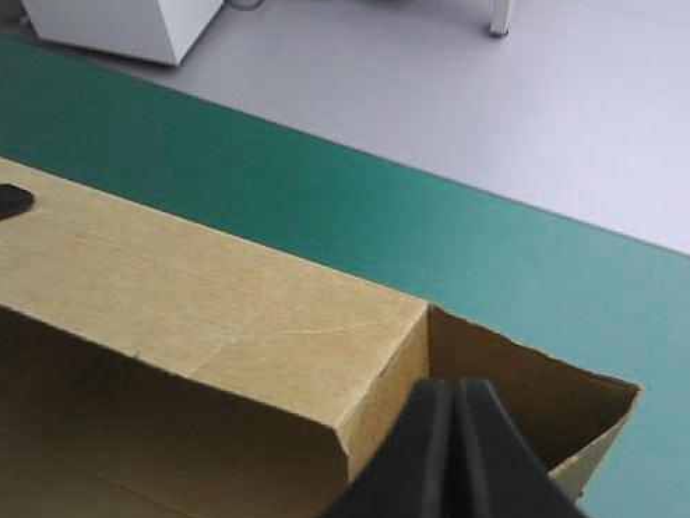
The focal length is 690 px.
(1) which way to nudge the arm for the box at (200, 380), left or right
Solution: Left.
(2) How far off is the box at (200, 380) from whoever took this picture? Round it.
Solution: 28cm.
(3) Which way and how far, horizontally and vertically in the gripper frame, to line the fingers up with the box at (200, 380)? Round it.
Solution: Left by 10cm, down by 8cm.
